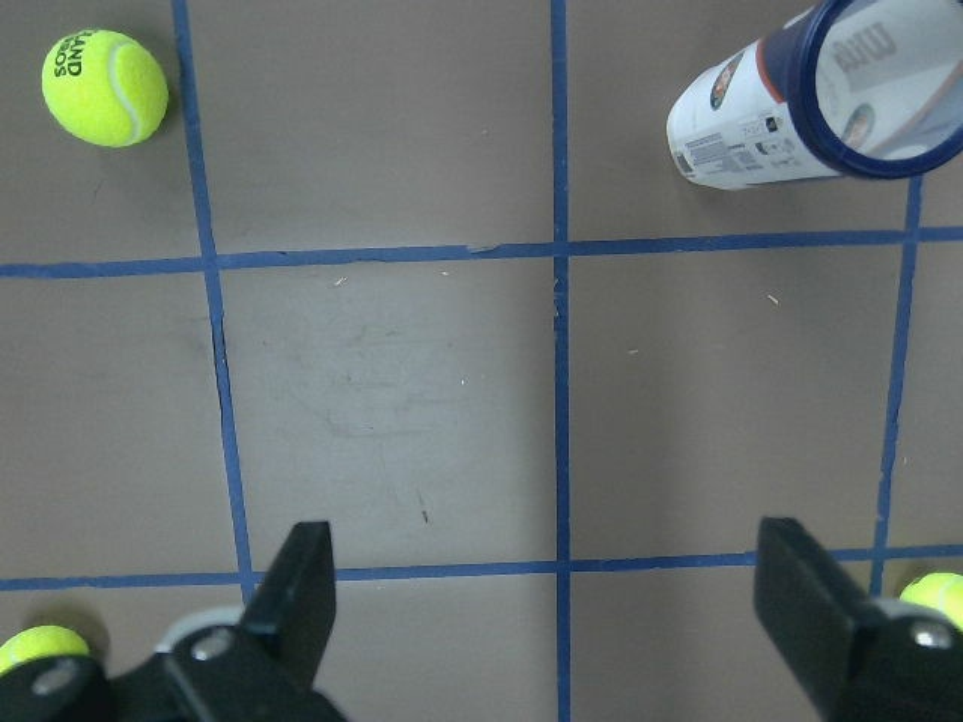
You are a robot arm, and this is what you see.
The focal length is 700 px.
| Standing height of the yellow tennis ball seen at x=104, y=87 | 6.4 centimetres |
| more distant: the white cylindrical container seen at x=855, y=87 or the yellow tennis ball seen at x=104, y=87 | the yellow tennis ball |
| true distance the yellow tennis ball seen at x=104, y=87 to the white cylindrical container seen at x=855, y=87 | 40.0 centimetres |
